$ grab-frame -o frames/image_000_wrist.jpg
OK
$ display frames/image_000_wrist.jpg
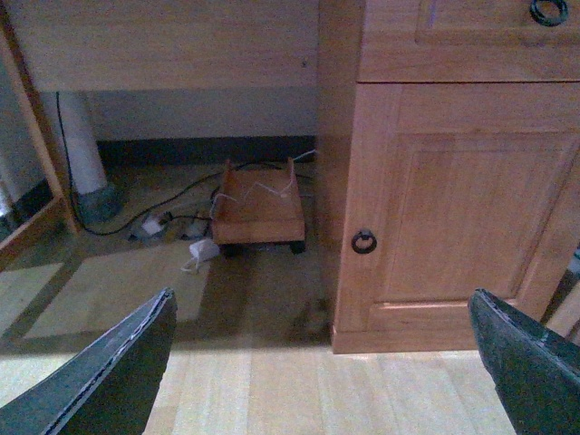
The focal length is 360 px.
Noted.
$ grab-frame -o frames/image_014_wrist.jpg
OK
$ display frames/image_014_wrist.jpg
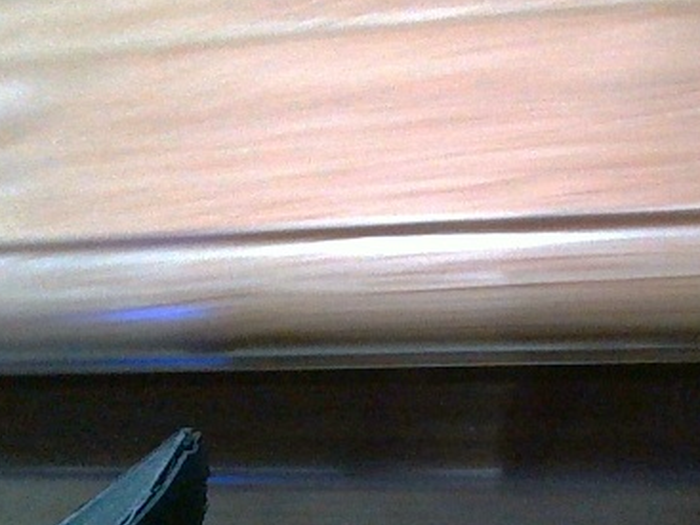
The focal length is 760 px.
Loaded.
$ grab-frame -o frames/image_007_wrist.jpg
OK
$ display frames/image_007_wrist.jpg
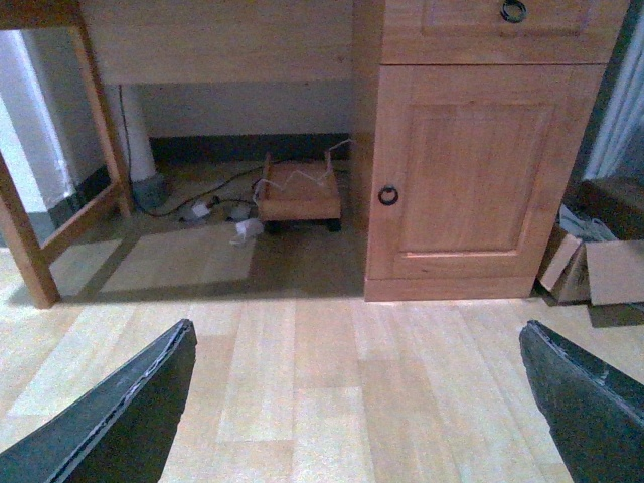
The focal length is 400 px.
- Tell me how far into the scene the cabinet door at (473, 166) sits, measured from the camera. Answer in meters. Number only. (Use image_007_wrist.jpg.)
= 0.81
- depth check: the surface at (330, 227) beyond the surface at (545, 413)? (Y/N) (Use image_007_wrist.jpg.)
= Y
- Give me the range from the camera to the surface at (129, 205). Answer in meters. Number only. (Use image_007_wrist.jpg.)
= 1.36
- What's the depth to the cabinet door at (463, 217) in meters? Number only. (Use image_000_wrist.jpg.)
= 0.57
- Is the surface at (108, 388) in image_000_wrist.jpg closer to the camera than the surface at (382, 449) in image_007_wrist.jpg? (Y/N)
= Y
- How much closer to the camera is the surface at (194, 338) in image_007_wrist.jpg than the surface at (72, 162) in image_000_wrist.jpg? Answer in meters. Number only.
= 1.01
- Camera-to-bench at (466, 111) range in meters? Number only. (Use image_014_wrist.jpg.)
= 0.11
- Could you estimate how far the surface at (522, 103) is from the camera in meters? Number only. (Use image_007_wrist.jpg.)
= 0.75
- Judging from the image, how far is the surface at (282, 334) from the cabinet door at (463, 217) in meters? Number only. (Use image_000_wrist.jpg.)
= 0.44
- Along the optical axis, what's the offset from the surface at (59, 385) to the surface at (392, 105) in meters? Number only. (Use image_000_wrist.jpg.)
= 0.40
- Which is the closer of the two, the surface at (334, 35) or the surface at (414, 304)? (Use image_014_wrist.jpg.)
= surface at (414, 304)
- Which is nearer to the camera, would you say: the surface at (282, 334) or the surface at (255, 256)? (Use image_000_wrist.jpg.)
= surface at (282, 334)
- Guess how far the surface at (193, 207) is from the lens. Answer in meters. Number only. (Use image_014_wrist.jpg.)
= 0.11
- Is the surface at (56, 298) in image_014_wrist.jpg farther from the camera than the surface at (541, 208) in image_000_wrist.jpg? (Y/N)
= N
